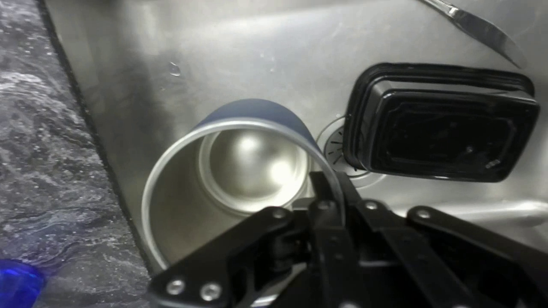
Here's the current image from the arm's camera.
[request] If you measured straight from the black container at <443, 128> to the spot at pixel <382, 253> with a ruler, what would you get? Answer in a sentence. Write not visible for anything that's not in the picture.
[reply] The distance separating the black container at <443, 128> and the spot at pixel <382, 253> is roughly 29.8 centimetres.
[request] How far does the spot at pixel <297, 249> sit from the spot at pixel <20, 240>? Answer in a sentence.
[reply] Going straight from the spot at pixel <20, 240> to the spot at pixel <297, 249> covers 36.9 centimetres.
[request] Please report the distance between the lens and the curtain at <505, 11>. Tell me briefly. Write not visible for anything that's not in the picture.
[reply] not visible
